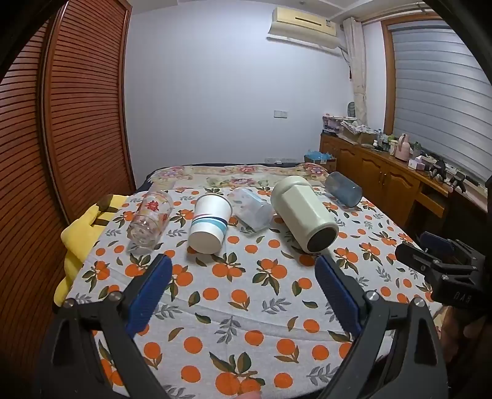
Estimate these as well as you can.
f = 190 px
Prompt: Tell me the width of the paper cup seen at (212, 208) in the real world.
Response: Maybe 0.054 meters.

